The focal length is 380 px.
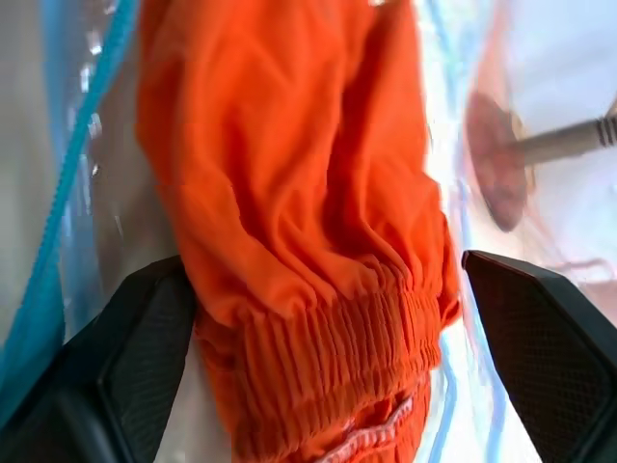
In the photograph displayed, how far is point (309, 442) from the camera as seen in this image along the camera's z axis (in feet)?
0.27

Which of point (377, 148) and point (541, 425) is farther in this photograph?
point (377, 148)

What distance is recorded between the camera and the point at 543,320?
6.9cm

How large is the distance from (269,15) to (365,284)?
0.07m

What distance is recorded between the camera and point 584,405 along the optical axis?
6.1cm

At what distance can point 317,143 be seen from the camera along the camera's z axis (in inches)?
3.68

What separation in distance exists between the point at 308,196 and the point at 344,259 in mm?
17

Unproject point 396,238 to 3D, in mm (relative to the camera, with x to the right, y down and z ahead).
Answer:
(25, 2, 103)

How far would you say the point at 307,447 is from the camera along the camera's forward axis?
0.277ft

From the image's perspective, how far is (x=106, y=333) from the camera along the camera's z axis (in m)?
0.06

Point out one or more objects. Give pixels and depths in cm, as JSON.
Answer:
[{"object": "orange cloth", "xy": [300, 242], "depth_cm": 8.6}]

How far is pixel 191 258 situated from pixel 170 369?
23 mm

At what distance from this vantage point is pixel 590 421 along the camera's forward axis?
0.06 meters

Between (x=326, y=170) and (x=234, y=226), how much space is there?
32mm

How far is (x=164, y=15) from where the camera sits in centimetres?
7.8

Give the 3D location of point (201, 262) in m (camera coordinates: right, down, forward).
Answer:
(-0.021, 0.007, 0.078)
